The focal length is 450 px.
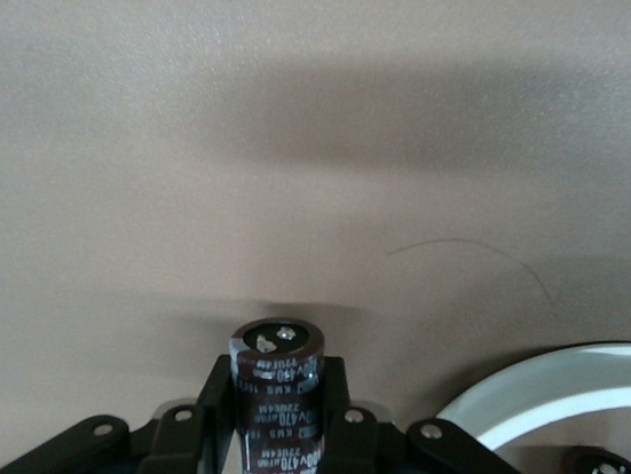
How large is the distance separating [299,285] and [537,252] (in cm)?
8.5

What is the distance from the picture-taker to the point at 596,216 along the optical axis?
15.2 cm

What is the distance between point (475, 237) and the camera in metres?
0.156

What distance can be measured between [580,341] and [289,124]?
0.133 metres

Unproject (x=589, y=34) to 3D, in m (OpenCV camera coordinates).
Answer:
(0.084, -0.062, 0.135)

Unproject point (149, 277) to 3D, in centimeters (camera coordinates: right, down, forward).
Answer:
(-6.3, 1.5, 16.6)

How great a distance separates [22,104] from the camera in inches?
5.84

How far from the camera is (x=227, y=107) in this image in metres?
0.146

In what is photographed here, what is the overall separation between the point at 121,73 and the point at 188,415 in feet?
0.358

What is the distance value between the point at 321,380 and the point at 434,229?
64mm

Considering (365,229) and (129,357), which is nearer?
(365,229)

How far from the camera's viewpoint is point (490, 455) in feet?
0.335

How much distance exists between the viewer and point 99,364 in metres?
0.179

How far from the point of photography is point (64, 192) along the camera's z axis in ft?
0.516

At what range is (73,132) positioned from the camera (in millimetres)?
150

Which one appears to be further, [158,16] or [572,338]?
[572,338]

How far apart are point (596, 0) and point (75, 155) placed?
0.573ft

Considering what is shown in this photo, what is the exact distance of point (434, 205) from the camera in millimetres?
153

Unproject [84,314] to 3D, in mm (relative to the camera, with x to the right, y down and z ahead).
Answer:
(-91, 30, 172)

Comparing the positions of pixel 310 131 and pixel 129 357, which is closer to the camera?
pixel 310 131

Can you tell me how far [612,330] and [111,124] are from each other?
0.194 m
